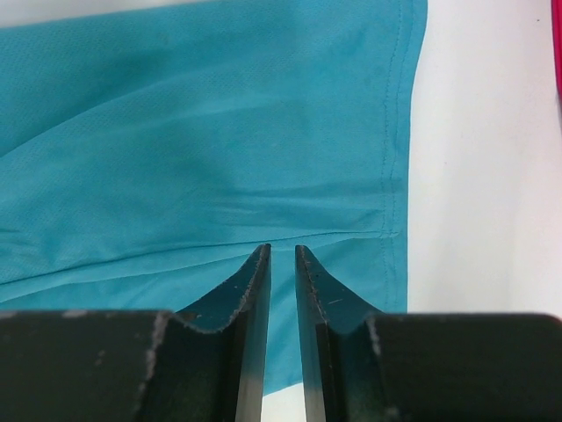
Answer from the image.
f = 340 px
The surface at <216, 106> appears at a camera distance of 8in.
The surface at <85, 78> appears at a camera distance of 7in.
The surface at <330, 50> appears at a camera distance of 8in.
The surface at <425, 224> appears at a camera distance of 10in.
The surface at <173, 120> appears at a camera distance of 8in.
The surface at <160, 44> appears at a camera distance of 7in.
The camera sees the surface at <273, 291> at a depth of 9in.
